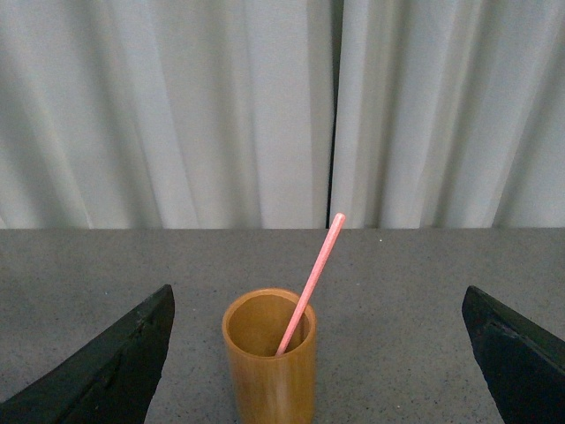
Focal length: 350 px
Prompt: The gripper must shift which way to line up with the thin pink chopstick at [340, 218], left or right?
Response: right

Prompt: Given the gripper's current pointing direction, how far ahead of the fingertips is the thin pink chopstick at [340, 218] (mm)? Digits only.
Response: 173

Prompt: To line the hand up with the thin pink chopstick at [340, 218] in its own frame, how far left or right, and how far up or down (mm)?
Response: 38 to the right, 76 down

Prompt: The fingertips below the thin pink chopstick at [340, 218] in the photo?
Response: yes

